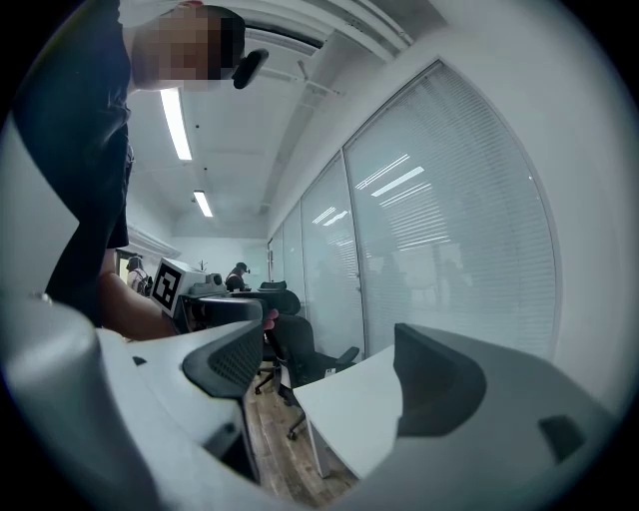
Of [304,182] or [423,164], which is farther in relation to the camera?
[304,182]

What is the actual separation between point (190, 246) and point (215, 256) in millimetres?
919

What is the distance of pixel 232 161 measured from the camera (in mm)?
2615

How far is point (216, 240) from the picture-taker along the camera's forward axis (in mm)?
4164

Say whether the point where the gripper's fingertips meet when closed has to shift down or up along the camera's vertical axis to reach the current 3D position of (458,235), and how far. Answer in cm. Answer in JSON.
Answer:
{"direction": "up", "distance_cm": 11.3}

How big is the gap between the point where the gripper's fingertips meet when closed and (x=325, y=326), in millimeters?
1543

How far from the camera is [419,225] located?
704 mm

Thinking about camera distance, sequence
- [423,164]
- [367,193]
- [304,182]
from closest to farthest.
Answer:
[423,164] < [367,193] < [304,182]

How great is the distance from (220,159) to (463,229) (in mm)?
3788

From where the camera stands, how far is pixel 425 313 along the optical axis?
0.64m

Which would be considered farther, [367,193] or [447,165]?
[367,193]

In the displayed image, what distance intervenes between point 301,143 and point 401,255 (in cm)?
265.8

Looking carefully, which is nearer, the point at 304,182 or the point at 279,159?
the point at 304,182

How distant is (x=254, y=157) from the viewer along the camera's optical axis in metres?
2.65

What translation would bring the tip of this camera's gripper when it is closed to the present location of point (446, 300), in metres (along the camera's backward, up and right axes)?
(-0.451, -0.188, 0.573)

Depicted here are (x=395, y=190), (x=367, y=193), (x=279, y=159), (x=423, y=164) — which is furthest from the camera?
(x=279, y=159)

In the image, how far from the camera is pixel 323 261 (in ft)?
5.11

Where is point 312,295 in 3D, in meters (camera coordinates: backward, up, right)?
(-1.768, -0.572, -0.140)

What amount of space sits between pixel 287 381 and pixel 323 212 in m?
1.52

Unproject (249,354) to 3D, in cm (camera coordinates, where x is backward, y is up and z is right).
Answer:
(-6.7, -5.8, -4.1)

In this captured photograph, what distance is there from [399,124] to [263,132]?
7.868ft

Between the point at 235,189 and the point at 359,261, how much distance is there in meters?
3.93

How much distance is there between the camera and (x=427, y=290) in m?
0.65

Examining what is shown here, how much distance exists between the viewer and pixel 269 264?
14.598ft

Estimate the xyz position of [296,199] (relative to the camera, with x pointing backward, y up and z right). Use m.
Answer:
(-2.419, 0.826, -0.459)

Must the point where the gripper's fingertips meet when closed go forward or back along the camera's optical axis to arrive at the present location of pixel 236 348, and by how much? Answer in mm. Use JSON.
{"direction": "back", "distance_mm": 48}

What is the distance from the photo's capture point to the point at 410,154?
0.72 m
